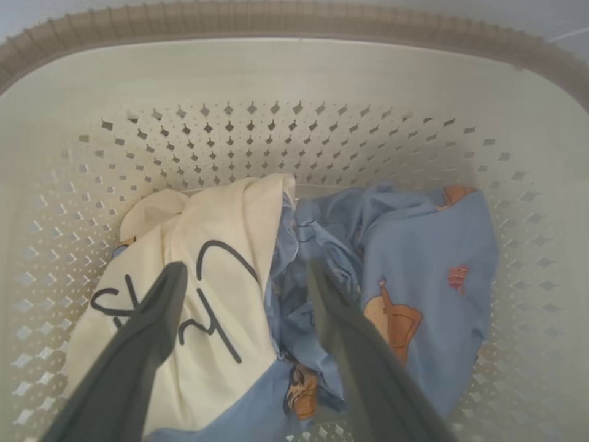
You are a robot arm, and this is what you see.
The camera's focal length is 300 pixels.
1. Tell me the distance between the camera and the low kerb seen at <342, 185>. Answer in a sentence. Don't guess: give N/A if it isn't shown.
N/A
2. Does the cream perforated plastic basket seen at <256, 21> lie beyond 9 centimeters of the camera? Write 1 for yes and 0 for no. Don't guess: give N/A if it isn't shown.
1
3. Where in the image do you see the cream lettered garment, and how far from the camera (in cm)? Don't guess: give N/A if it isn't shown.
<231, 215>, 15.5 centimeters
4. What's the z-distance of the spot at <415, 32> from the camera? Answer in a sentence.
Seen from the camera, the spot at <415, 32> lies at a depth of 13.5 centimeters.
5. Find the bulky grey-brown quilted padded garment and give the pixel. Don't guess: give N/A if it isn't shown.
N/A
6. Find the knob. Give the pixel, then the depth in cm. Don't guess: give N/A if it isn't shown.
N/A
